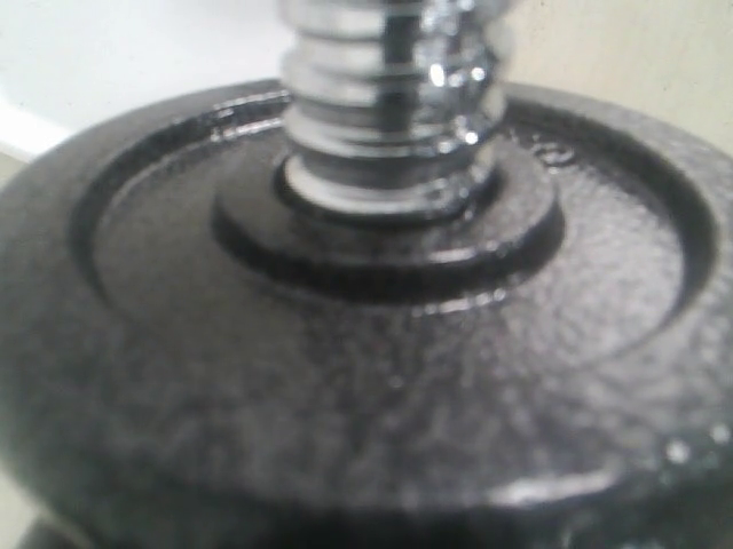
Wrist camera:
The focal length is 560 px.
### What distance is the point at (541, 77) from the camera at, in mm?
approx. 230 millimeters

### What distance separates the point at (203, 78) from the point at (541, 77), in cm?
approx. 14.2 centimeters

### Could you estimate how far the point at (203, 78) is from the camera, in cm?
approx. 24.4 centimeters

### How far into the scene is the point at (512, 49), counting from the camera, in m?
approx. 0.231 meters

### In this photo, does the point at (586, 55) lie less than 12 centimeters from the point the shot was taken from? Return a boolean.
false

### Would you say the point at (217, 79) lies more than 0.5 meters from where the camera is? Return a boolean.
false

